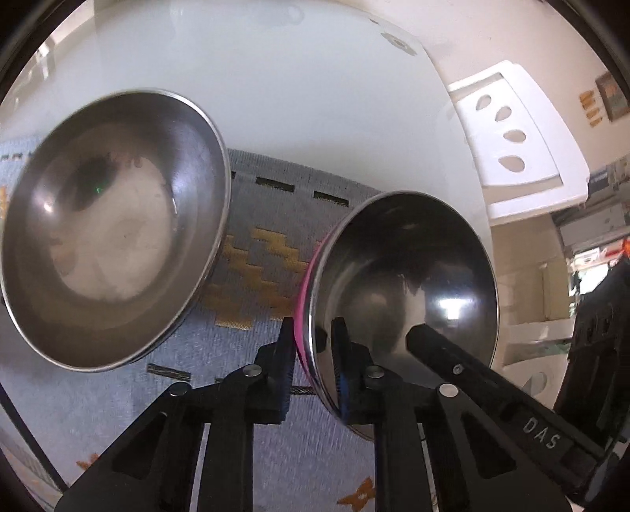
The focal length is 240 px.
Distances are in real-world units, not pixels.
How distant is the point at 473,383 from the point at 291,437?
0.104 metres

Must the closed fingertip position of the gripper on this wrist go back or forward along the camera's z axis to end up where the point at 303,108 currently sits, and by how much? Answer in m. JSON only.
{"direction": "forward", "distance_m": 0.040}

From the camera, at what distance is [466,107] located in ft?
1.142

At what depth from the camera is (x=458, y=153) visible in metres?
0.245

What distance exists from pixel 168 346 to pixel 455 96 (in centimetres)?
62.3

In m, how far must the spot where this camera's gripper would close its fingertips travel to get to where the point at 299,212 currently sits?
0.069

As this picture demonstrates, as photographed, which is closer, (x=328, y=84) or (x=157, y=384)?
(x=157, y=384)

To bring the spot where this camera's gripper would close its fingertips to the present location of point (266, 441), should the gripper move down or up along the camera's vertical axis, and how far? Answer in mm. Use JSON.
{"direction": "down", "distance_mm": 69}

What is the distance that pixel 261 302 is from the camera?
129mm

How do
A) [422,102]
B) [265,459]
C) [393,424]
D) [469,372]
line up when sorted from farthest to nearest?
[422,102], [265,459], [469,372], [393,424]

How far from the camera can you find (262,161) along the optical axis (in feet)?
0.482

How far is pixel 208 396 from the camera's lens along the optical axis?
0.065 m

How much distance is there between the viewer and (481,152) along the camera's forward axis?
32.1 centimetres

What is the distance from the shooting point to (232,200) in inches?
5.32

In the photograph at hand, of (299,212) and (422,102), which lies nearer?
(299,212)

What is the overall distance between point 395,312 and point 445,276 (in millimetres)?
39

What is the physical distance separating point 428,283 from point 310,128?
0.142m

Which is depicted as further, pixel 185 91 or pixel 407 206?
pixel 185 91

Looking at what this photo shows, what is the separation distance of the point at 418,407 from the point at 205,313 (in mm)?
108

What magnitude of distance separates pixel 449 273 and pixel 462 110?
17.86 inches

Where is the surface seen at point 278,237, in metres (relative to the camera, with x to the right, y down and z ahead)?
(-0.020, -0.015, 0.140)

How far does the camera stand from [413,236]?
13.0 centimetres

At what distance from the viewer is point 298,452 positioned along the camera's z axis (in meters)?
0.115

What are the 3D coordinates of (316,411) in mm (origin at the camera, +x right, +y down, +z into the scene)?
(2, 88, 125)

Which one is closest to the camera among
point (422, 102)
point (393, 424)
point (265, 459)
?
point (393, 424)

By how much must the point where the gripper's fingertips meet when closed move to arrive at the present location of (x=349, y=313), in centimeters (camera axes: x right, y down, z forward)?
(2.1, -0.6, 0.5)

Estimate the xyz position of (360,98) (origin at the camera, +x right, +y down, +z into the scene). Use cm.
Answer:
(4.9, -16.7, 20.1)
